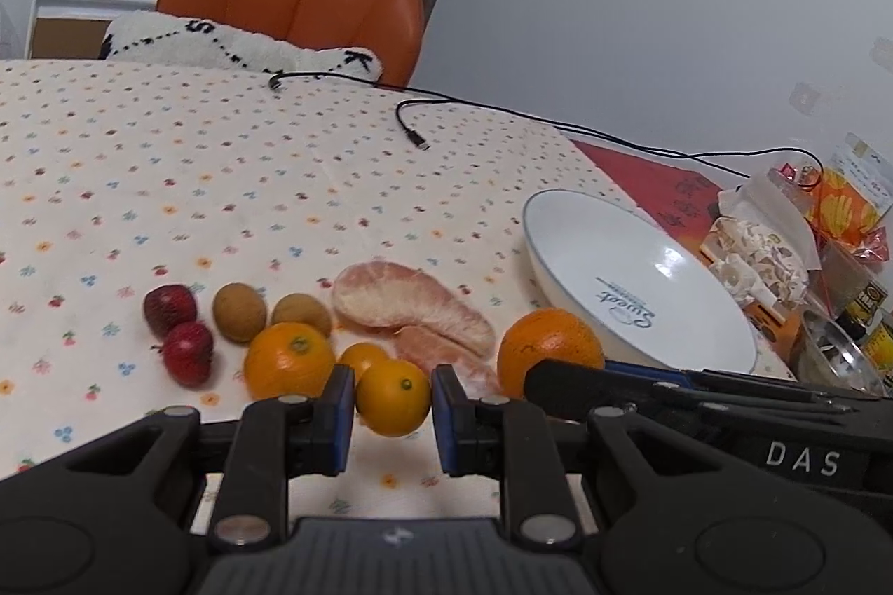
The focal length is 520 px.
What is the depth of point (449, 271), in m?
0.32
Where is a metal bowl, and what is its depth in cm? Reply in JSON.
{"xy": [812, 362], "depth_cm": 34.4}
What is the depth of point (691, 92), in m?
0.94
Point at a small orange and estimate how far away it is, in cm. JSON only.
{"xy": [542, 334], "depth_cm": 17.2}
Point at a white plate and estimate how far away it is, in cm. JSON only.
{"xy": [652, 303], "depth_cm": 37.2}
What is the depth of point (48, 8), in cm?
117.9
